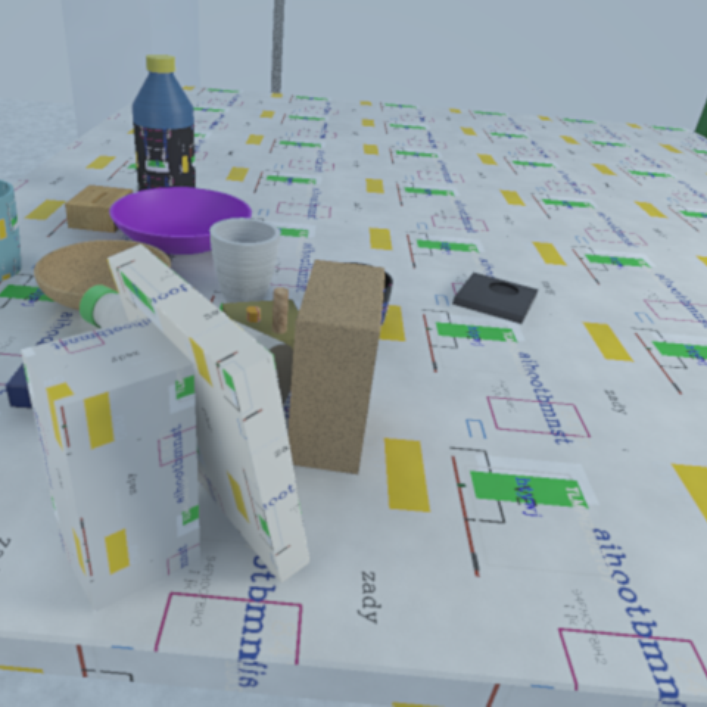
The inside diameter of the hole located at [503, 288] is 3 centimeters.
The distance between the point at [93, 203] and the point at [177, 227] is 9 centimeters.
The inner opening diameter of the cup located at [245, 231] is 5 centimeters.
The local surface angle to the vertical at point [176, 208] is 45°.
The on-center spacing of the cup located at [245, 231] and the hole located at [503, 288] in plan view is 24 centimeters.
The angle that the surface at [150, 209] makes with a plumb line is 43°.
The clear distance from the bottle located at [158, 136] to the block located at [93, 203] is 1 centimeter.
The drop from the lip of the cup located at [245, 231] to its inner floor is 5 centimeters.
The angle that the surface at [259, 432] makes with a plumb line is 0°.
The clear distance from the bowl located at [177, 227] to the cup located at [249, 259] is 3 centimeters.
